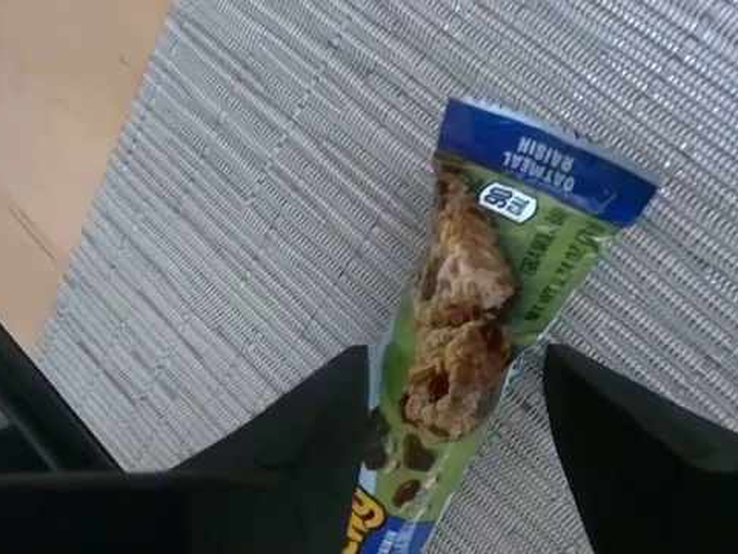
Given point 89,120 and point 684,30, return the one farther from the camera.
My answer is point 89,120.
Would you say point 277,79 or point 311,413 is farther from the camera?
Point 277,79 is farther.
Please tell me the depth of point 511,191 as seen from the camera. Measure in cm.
That's 8.8 centimeters.
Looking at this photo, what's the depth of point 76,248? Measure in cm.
It's roughly 18.3 centimeters from the lens.
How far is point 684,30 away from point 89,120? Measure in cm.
Roughly 17.0 centimeters.
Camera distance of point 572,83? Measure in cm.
I'd estimate 9.9 centimeters.
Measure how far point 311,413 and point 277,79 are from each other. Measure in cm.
Estimated: 9.4 centimeters.
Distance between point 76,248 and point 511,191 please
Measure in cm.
Around 15.9 centimeters.
